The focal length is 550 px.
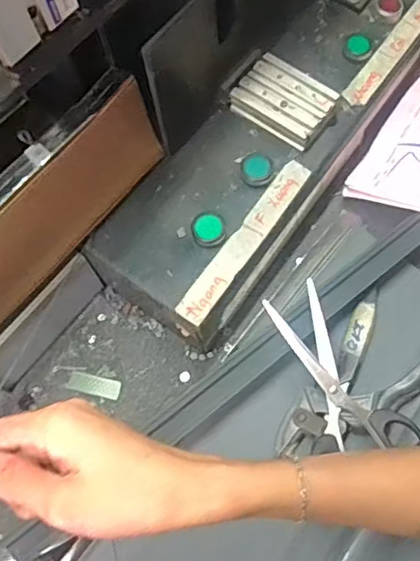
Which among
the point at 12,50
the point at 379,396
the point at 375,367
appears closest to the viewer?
the point at 12,50

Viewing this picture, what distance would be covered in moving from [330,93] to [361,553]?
1.218 feet

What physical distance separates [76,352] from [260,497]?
267mm

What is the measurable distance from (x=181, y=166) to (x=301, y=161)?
106 mm

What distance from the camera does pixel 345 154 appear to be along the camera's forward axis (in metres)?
0.522

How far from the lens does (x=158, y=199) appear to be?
468mm

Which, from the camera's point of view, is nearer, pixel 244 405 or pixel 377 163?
pixel 244 405

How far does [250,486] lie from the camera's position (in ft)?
0.948

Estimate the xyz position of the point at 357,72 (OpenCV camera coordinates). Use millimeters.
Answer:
(143, -202, 503)

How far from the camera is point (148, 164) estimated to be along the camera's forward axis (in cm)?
46.7

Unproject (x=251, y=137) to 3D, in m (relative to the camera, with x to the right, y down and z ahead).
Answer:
(0.038, -0.129, 0.483)

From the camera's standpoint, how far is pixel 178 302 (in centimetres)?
43.9

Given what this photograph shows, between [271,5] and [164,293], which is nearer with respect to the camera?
[164,293]

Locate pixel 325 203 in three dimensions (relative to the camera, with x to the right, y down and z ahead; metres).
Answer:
(0.120, -0.080, 0.546)

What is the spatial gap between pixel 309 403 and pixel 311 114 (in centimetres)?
24.3

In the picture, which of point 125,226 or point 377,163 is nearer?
point 125,226

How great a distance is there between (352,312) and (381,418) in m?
0.096

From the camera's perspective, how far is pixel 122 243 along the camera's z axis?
458mm

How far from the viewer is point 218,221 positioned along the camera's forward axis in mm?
448

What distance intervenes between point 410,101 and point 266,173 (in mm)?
221

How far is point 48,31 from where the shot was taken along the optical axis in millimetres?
310

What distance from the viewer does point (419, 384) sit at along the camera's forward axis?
1.419 feet

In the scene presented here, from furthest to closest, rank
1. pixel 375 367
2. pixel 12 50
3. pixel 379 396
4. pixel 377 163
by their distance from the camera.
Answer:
1. pixel 377 163
2. pixel 375 367
3. pixel 379 396
4. pixel 12 50
